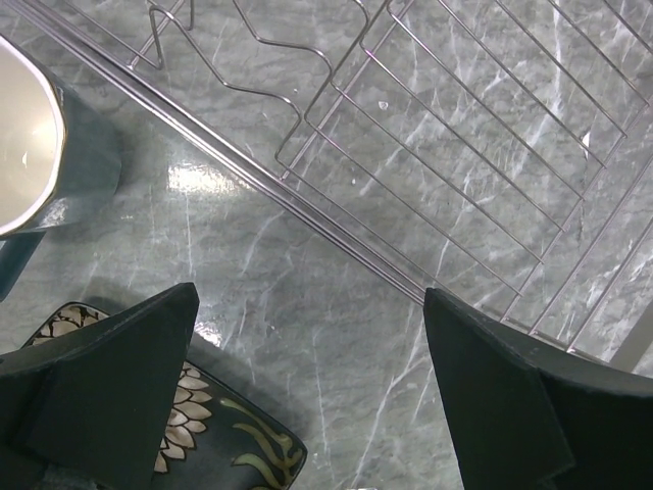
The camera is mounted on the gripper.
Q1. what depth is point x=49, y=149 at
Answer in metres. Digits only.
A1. 0.242

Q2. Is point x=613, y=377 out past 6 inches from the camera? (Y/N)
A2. N

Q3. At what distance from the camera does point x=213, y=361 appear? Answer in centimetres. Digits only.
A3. 28.3

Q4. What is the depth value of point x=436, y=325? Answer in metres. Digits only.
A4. 0.136

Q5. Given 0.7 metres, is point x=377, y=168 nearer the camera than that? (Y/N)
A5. Y

